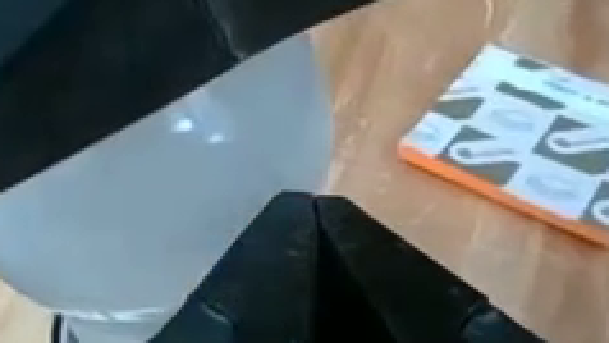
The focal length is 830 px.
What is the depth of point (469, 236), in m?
0.27
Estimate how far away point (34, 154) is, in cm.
9.4
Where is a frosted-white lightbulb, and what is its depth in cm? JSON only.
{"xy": [149, 198], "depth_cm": 11.0}
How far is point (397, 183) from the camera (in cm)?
28.8
